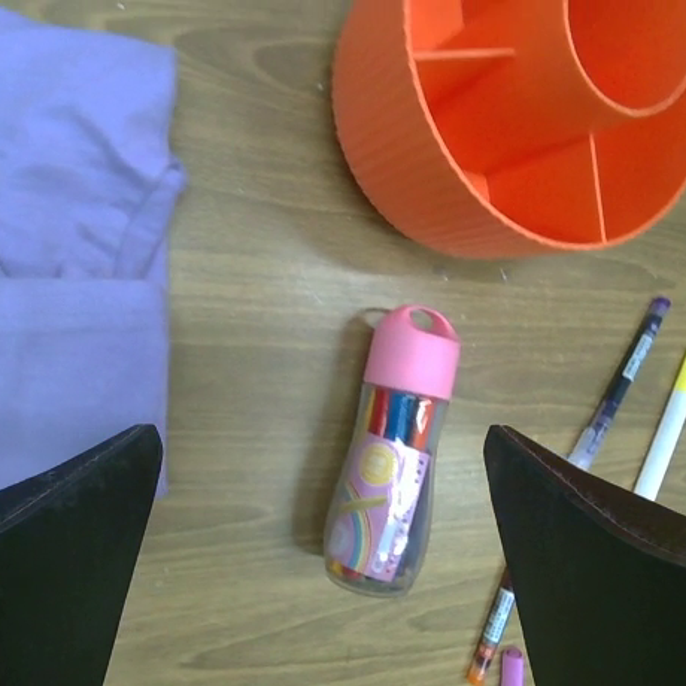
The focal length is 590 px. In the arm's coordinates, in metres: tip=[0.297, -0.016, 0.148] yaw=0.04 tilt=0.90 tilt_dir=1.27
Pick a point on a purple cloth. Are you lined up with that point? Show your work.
Purple cloth: pixel (24, 175)
Spot straight below the gripper: (221, 392)
Offset right in the picture ~ -0.076 m
Offset up in the picture ~ 0.084 m
Picture right, in the arm's axes = (cos(yaw), sin(yaw)) = (cos(0.04), sin(0.04)) = (0.999, 0.040)
Picture up, in the arm's axes = (-sin(yaw), cos(yaw)) = (-0.040, 0.999)
Move = offset right * picture right + offset up * picture up = -0.076 * (0.999, 0.040) + 0.084 * (-0.040, 0.999) = (-0.079, 0.081) m
Goal = tip + move = (0.297, -0.016) + (-0.079, 0.081) = (0.218, 0.065) m
Length of the move = sqrt((-0.079)**2 + 0.081**2) = 0.113 m
Lined up (within 0.02 m)? 0.113 >= 0.02, so no
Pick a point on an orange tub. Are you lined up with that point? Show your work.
Orange tub: pixel (512, 127)
Spot straight below the gripper: (221, 392)
Offset right in the picture ~ 0.101 m
Offset up in the picture ~ 0.109 m
Picture right, in the arm's axes = (cos(yaw), sin(yaw)) = (cos(0.04), sin(0.04)) = (0.999, 0.040)
Picture up, in the arm's axes = (-sin(yaw), cos(yaw)) = (-0.040, 0.999)
Move = offset right * picture right + offset up * picture up = 0.101 * (0.999, 0.040) + 0.109 * (-0.040, 0.999) = (0.097, 0.113) m
Goal = tip + move = (0.297, -0.016) + (0.097, 0.113) = (0.394, 0.097) m
Length of the move = sqrt(0.097**2 + 0.113**2) = 0.149 m
Lined up (within 0.02 m)? 0.149 >= 0.02, so no
